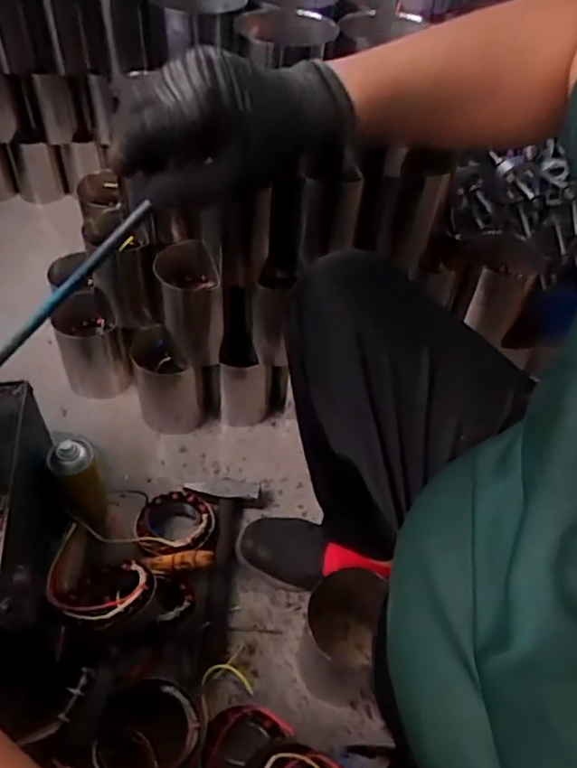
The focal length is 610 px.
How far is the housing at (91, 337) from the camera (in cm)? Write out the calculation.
Endpoints: (92, 287), (92, 398)
True size ≈ 20.9 cm
Size in pixels = 398 - 287 = 111 px
Distance from the camera = focal length * true size / size in pixels = 610 * 20.9 / 111 = 114.9 cm
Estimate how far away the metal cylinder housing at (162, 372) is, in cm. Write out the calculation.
Endpoints: (158, 324), (180, 434)
True size ≈ 20.1 cm
Size in pixels = sqrt((180 - 158)^2 + (434 - 324)^2) = 112 px
Distance from the camera = focal length * true size / size in pixels = 610 * 20.1 / 112 = 109.5 cm
